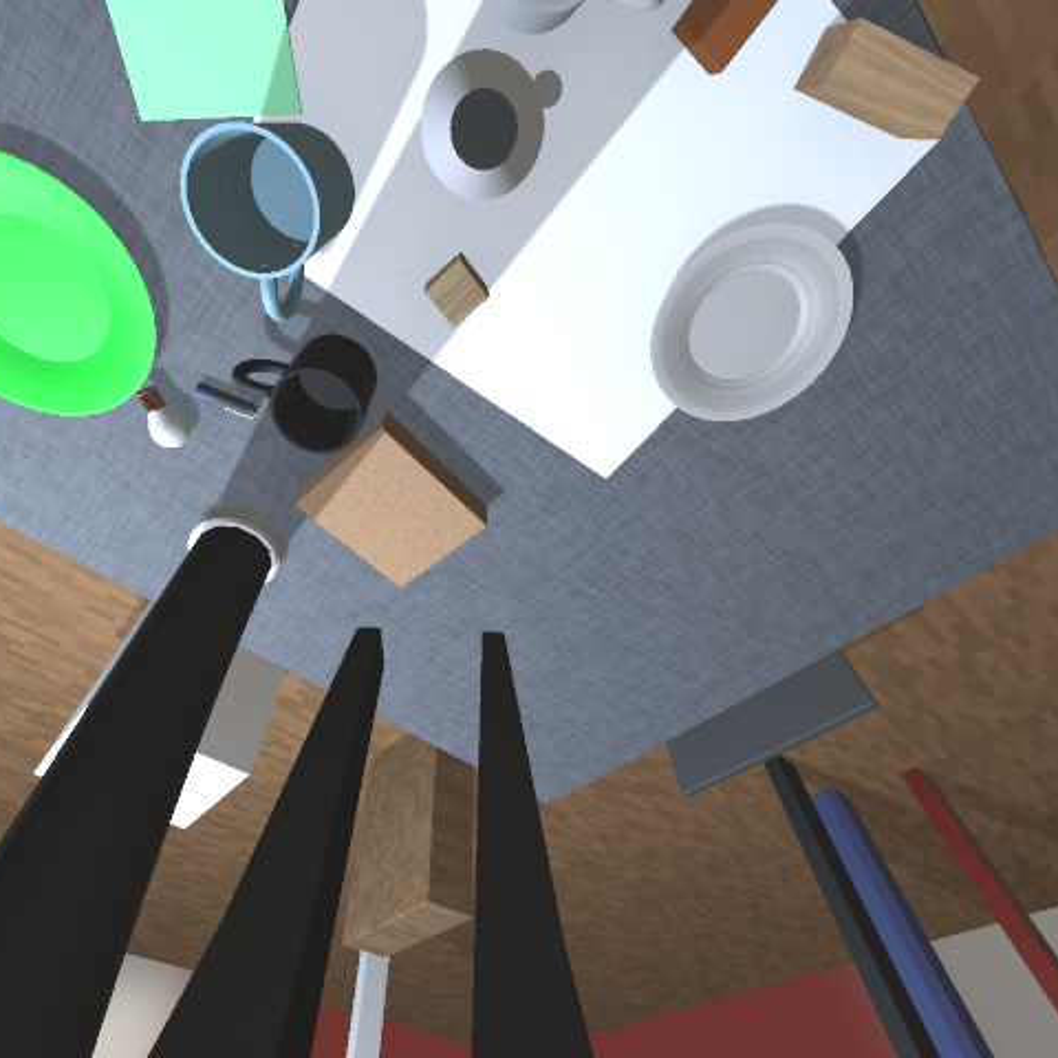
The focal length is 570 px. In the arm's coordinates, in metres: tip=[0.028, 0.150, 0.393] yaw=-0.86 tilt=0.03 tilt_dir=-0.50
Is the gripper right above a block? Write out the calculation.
Block: at (457, 289)
Where the gripper would land: (460, 280)
Error right in the picture ~ -0.002 m
Error up in the picture ~ -0.007 m
Picture right, in the arm's axes = (cos(yaw), sin(yaw)) = (cos(-0.86), sin(-0.86)) = (0.652, -0.758)
Picture up, in the arm's axes = (-sin(yaw), cos(yaw)) = (0.758, 0.652)
Move = error right * picture right + error up * picture up = -0.002 * (0.652, -0.758) + (-0.007) * (0.758, 0.652) = (-0.007, -0.003) m
New position = tip + move = (0.028, 0.150) + (-0.007, -0.003) = (0.021, 0.147) m
Length of the move = sqrt((-0.007)**2 + (-0.003)**2) = 0.008 m
Lined up (within 0.02 m)? 0.008 < 0.02, so yes
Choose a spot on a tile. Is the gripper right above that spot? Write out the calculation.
Tile: at (208, 58)
Where the gripper would land: (460, 280)
Error right in the picture ~ -0.160 m
Error up in the picture ~ 0.123 m
Picture right, in the arm's axes = (cos(yaw), sin(yaw)) = (cos(-0.86), sin(-0.86)) = (0.652, -0.758)
Picture up, in the arm's axes = (-sin(yaw), cos(yaw)) = (0.758, 0.652)
Move = error right * picture right + error up * picture up = -0.160 * (0.652, -0.758) + 0.123 * (0.758, 0.652) = (-0.011, 0.201) m
New position = tip + move = (0.028, 0.150) + (-0.011, 0.201) = (0.017, 0.351) m
Length of the move = sqrt((-0.011)**2 + 0.201**2) = 0.201 m
Lined up (within 0.02 m)? 0.201 >= 0.02, so no
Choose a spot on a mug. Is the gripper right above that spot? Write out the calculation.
Mug: at (267, 201)
Where the gripper would land: (460, 280)
Error right in the picture ~ -0.137 m
Error up in the picture ~ 0.045 m
Picture right, in the arm's axes = (cos(yaw), sin(yaw)) = (cos(-0.86), sin(-0.86)) = (0.652, -0.758)
Picture up, in the arm's axes = (-sin(yaw), cos(yaw)) = (0.758, 0.652)
Move = error right * picture right + error up * picture up = -0.137 * (0.652, -0.758) + 0.045 * (0.758, 0.652) = (-0.055, 0.133) m
New position = tip + move = (0.028, 0.150) + (-0.055, 0.133) = (-0.027, 0.283) m
Length of the move = sqrt((-0.055)**2 + 0.133**2) = 0.144 m
Lined up (within 0.02 m)? 0.144 >= 0.02, so no
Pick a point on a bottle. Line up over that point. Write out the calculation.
Bottle: at (481, 124)
Where the gripper would land: (460, 280)
Error right in the picture ~ 0.012 m
Error up in the picture ~ 0.090 m
Picture right, in the arm's axes = (cos(yaw), sin(yaw)) = (cos(-0.86), sin(-0.86)) = (0.652, -0.758)
Picture up, in the arm's axes = (-sin(yaw), cos(yaw)) = (0.758, 0.652)
Move = error right * picture right + error up * picture up = 0.012 * (0.652, -0.758) + 0.090 * (0.758, 0.652) = (0.076, 0.050) m
New position = tip + move = (0.028, 0.150) + (0.076, 0.050) = (0.104, 0.200) m
Length of the move = sqrt(0.076**2 + 0.050**2) = 0.091 m
Lined up to begin with (within 0.02 m)? 0.091 >= 0.02, so no
